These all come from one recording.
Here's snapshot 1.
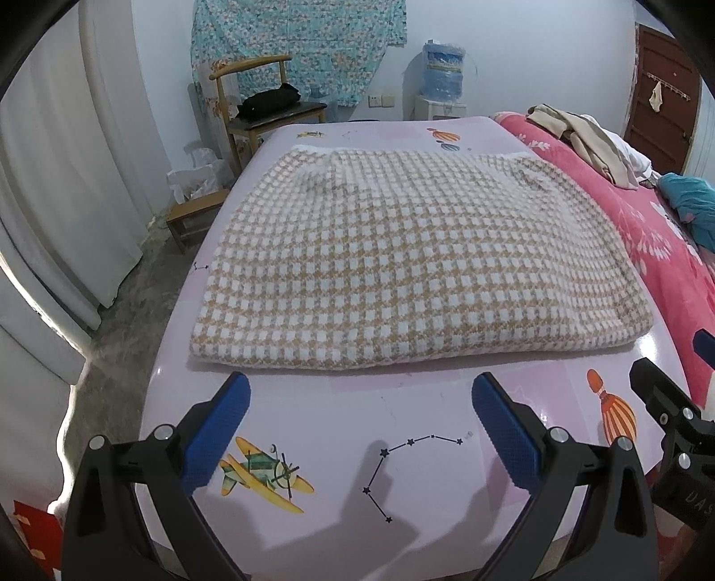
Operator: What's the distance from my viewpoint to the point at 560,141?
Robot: Around 448 millimetres.
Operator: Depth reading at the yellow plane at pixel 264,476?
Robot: Around 146 millimetres.
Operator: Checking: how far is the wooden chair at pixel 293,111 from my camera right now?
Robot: Around 966 millimetres.
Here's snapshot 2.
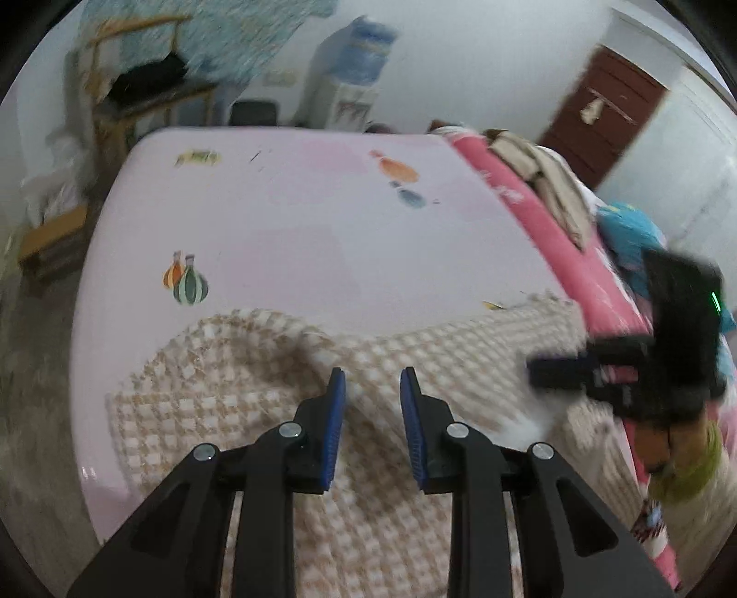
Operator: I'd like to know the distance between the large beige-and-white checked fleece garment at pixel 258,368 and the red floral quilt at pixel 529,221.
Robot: Around 482 millimetres.
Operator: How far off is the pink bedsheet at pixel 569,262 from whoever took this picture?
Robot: Around 392 millimetres.
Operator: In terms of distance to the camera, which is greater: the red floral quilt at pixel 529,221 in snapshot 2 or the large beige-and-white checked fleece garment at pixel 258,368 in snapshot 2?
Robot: The red floral quilt.
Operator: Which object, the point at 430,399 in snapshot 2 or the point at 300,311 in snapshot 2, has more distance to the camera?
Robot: The point at 300,311 in snapshot 2.
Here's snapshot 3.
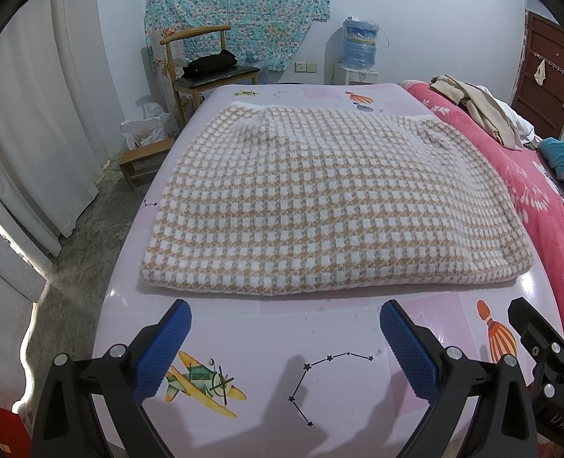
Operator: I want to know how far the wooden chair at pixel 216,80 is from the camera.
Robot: Around 940 millimetres.
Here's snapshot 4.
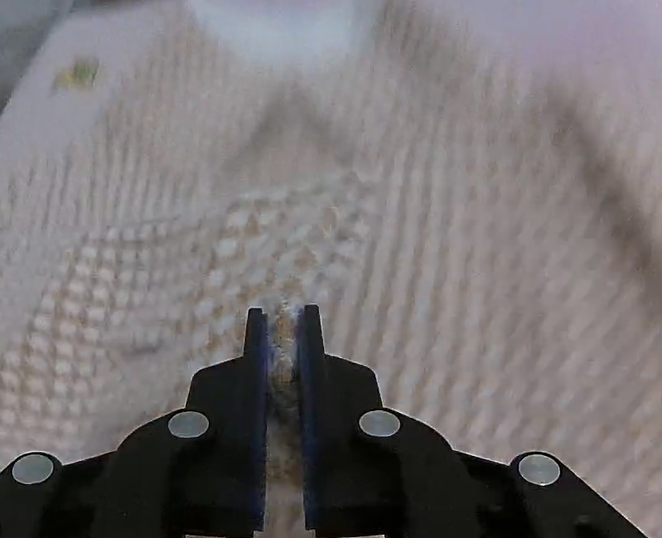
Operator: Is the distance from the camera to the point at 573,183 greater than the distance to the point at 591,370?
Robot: Yep.
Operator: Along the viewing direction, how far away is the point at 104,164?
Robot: Around 296 millimetres.
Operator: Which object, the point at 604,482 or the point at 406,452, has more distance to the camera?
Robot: The point at 604,482.
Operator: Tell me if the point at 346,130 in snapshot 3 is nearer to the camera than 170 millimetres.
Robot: Nope.
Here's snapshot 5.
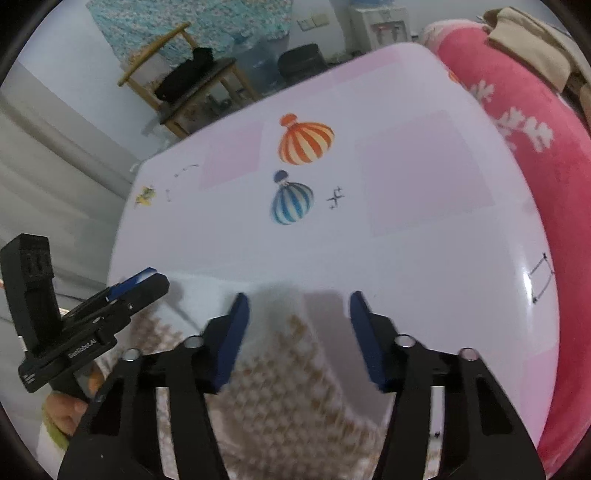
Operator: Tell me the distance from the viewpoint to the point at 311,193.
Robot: Around 189 millimetres.
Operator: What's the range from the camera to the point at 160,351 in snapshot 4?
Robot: Around 218 millimetres.
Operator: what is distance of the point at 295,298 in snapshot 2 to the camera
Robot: Around 218 millimetres.
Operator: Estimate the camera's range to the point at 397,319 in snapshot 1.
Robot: Around 183 millimetres.
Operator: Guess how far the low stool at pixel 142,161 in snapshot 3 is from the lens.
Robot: Around 1008 millimetres.
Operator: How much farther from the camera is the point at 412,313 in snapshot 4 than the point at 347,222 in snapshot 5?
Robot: 36 millimetres.
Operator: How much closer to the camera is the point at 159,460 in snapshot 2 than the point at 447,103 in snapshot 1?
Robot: 1160 millimetres.
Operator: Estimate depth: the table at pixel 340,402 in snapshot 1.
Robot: Around 176 millimetres.
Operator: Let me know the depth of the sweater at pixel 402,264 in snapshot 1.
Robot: Around 197 millimetres.
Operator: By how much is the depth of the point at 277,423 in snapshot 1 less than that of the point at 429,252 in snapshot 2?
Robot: 144 millimetres.
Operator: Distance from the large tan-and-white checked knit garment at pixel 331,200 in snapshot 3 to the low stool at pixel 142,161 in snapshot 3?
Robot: Around 1154 millimetres.
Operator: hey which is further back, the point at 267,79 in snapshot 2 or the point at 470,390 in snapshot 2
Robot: The point at 267,79 in snapshot 2.
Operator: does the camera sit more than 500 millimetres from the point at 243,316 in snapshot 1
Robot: Nope.
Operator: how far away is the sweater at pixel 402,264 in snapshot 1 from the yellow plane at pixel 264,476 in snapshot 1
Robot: Around 177 millimetres.
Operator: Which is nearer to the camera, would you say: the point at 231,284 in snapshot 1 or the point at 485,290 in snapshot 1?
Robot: The point at 485,290 in snapshot 1.
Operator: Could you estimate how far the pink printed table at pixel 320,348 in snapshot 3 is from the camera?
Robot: Around 158 millimetres.
